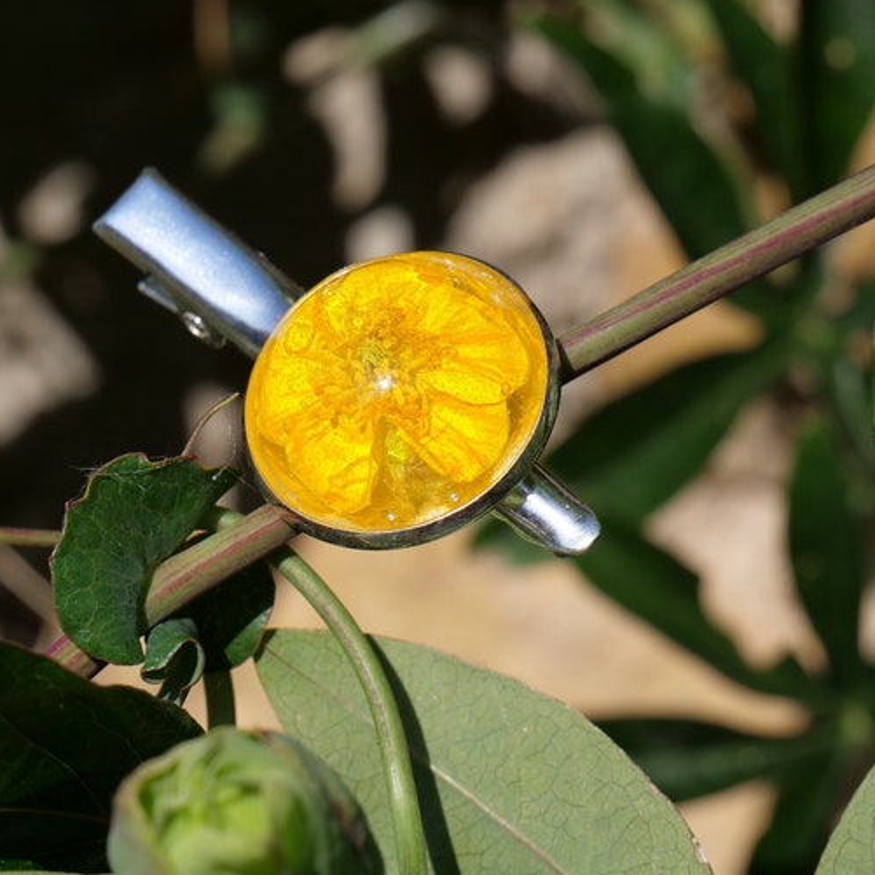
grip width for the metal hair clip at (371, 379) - 0.9 inches
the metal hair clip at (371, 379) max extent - 1.8 inches
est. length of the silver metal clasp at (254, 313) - 1.9 inches
